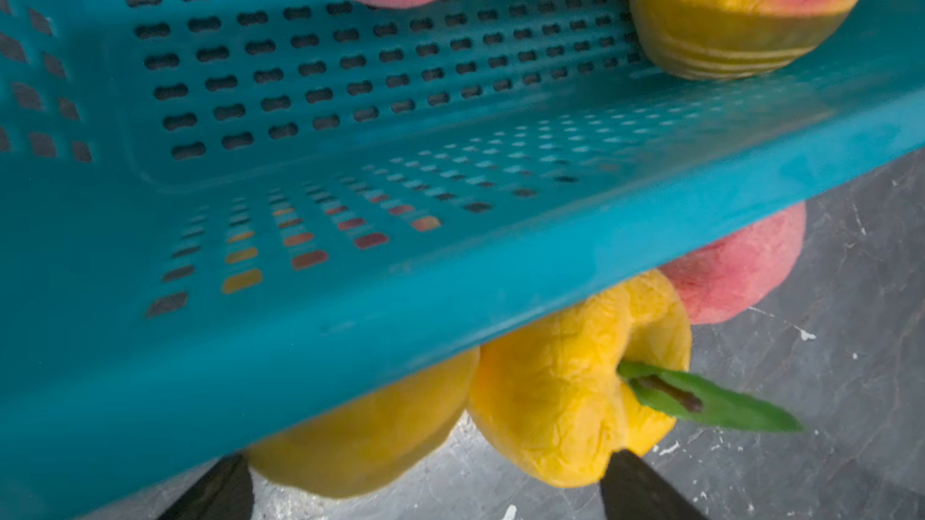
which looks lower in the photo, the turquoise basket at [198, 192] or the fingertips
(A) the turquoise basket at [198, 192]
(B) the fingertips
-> B
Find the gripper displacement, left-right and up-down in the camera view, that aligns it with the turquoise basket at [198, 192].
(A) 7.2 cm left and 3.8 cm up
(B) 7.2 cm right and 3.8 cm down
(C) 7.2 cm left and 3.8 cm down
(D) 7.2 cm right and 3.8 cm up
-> A
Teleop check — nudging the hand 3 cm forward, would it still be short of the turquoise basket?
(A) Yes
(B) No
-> A
